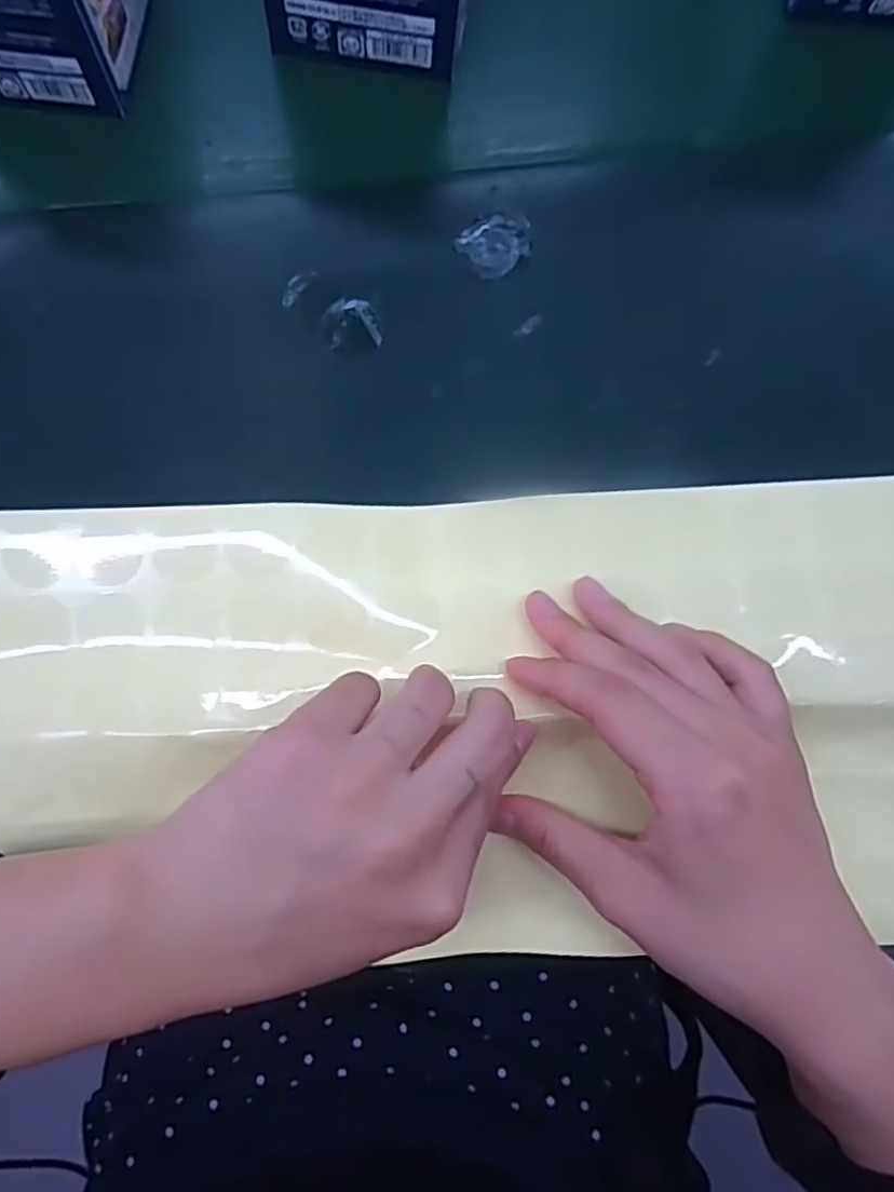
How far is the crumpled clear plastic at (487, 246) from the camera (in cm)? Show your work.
Opposite edges: (470, 267), (527, 220)
Real size ≈ 3.0 cm
Size in pixels = √((527 - 470)² + (267 - 220)²) = 74 px
Focal length ≈ 710 px
Distance from the camera = focal length · real size / size in pixels = 710 · 3.0 / 74 = 28.8 cm
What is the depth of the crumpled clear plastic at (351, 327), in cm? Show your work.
Opposite edges: (321, 324), (380, 324)
Real size ≈ 2.4 cm
Size in pixels = 380 - 321 = 59 px
Distance from the camera = focal length · real size / size in pixels = 710 · 2.4 / 59 = 28.9 cm
